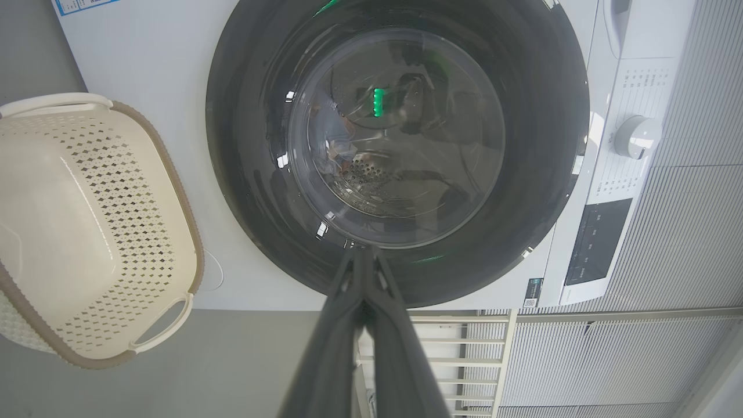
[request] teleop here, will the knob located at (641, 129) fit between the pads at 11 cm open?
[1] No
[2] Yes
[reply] [2] Yes
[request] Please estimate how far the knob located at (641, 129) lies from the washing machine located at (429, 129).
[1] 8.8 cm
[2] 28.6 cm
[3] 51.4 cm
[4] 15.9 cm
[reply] [2] 28.6 cm
